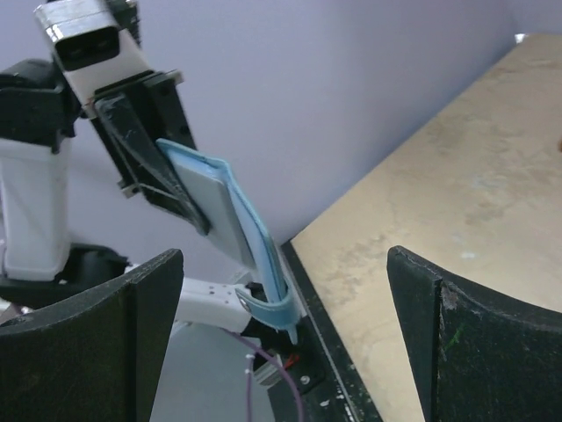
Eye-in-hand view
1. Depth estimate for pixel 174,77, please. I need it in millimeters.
274
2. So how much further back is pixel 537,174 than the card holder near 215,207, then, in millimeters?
299
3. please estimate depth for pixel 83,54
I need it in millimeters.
230
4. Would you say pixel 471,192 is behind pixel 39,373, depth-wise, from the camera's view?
Yep.
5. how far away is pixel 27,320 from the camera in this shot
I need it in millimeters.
72
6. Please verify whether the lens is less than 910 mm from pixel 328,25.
Yep.
